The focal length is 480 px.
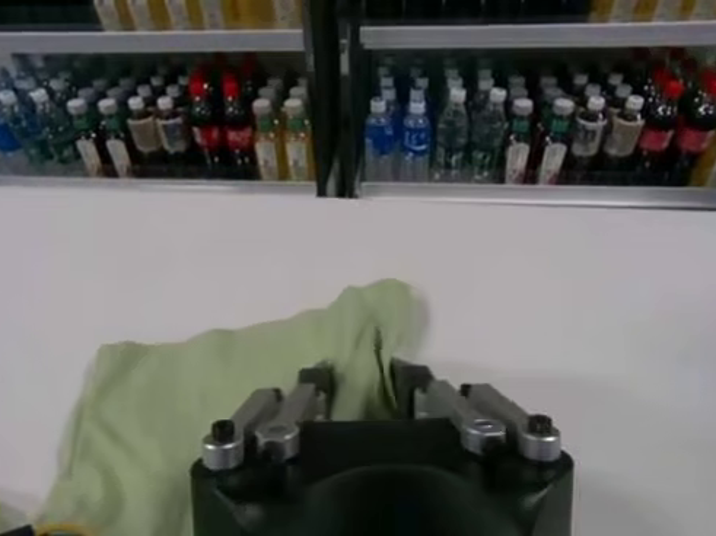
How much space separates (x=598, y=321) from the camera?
0.841ft

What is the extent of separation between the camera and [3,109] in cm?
108.4

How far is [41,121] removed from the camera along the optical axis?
3.637 ft

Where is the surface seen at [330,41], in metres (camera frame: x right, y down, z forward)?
(-0.050, -0.410, 0.876)

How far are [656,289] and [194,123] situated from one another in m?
1.016

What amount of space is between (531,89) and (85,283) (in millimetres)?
1046

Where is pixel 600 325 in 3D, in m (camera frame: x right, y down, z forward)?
(0.127, 0.030, 0.254)

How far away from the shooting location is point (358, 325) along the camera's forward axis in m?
0.248

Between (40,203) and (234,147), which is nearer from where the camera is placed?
(40,203)

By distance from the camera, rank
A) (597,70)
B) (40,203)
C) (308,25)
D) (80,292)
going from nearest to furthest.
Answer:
(80,292) → (40,203) → (308,25) → (597,70)

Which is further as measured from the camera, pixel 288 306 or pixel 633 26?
pixel 633 26

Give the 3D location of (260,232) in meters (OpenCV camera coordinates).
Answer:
(-0.065, -0.024, 0.320)

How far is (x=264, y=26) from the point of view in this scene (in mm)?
950

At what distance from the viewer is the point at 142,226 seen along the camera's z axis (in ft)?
1.083

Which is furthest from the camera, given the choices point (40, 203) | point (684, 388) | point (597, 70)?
point (597, 70)

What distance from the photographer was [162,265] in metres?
0.298

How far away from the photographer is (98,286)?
11.23 inches

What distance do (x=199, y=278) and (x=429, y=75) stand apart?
3.252 feet

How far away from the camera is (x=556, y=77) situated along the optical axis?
3.599 ft

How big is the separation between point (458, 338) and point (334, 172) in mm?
841

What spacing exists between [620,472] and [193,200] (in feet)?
1.002

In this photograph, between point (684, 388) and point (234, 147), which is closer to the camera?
point (684, 388)

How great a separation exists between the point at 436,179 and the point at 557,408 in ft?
3.038
